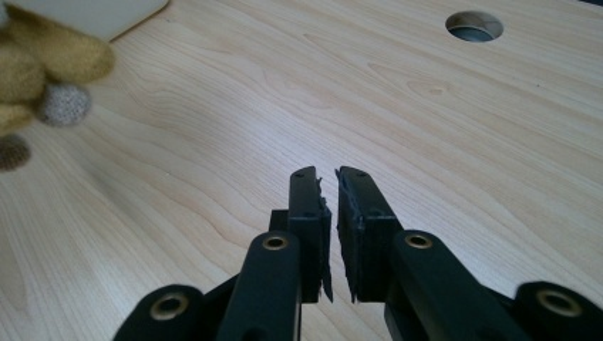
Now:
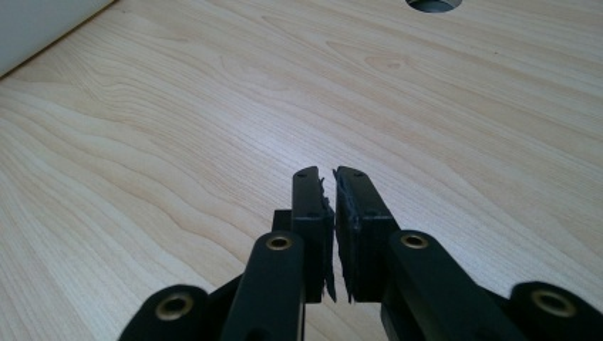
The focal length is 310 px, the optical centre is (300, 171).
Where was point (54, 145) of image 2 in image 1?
[100, 147]
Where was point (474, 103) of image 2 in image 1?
[516, 134]
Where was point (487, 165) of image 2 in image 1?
[531, 198]
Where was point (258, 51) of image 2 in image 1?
[300, 68]
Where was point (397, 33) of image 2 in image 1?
[438, 59]
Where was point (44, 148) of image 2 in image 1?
[90, 149]
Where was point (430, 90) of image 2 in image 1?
[472, 118]
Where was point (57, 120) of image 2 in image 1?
[103, 122]
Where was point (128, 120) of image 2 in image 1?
[172, 127]
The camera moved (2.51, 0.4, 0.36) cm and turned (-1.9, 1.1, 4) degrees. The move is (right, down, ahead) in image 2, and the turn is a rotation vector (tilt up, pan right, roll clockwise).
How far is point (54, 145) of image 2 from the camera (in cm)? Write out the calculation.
Same point in image 1: (100, 147)
Lens distortion: small
Without the rotation = (100, 147) rotated by (1.9, -1.1, -4) degrees = (89, 151)
Parallax in x = 89 - 54 = 35 px
Pixels from centre = 89 - 300 = -211 px
Depth = (focal length * move right - pixels from centre * move ahead) / parallax = (310 * 2.51 - (-211) * 0.36) / 35 = (778.1 - (-75.96)) / 35 = 854.06 / 35 = 24.4 cm
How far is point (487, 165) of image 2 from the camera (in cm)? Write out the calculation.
Same point in image 1: (531, 198)
Lens distortion: small
Without the rotation = (531, 198) rotated by (1.9, -1.1, -4) degrees = (522, 172)
Parallax in x = 522 - 487 = 35 px
Pixels from centre = 522 - 300 = 222 px
Depth = (focal length * move right - pixels from centre * move ahead) / parallax = (310 * 2.51 - 222 * 0.36) / 35 = (778.1 - 79.92) / 35 = 698.18 / 35 = 19.9 cm
